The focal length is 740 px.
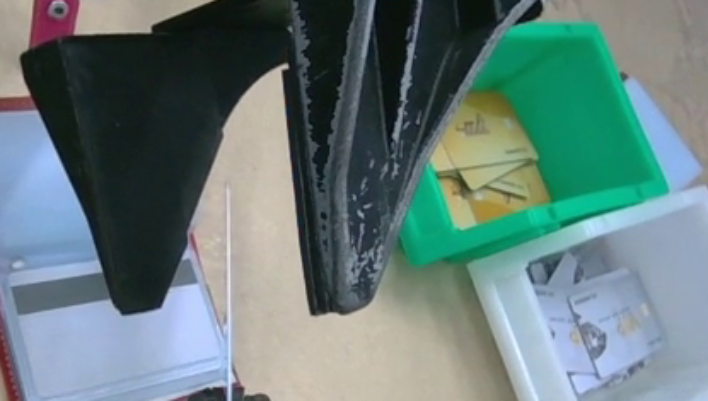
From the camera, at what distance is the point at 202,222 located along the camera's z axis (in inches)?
14.43

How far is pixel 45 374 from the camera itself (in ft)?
0.913

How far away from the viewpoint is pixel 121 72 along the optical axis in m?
0.200

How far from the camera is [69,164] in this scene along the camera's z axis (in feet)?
0.638

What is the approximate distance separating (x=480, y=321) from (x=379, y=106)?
325mm

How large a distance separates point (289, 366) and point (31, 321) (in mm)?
133

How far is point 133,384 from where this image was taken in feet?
0.981

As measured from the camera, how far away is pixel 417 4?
0.518ft

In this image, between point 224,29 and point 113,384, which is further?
point 113,384

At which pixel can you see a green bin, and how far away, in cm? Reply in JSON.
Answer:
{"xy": [597, 101], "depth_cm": 50.8}

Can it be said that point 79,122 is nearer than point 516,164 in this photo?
Yes

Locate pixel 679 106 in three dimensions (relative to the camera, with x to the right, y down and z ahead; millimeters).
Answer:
(292, -84, 730)

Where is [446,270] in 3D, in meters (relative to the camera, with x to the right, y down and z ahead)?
(0.054, 0.043, 0.462)

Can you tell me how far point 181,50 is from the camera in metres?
0.219

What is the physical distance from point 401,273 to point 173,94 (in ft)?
0.818

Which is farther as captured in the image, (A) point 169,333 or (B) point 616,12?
(B) point 616,12

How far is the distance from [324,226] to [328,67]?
0.031 meters

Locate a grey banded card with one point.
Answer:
(111, 314)

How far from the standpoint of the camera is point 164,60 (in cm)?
21.3
